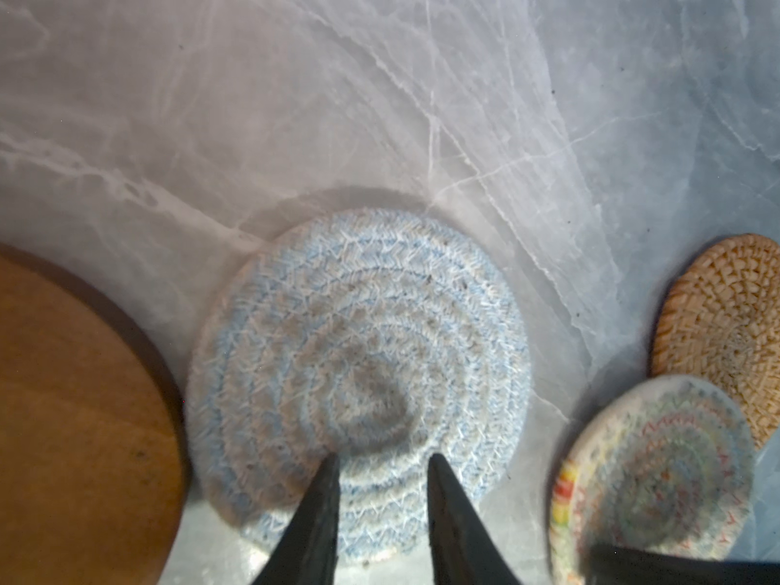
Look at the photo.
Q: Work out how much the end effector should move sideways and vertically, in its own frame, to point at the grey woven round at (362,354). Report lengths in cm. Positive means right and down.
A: -0.6, -2.8
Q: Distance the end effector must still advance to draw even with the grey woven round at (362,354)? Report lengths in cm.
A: 1.7
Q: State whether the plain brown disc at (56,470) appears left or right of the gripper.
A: left
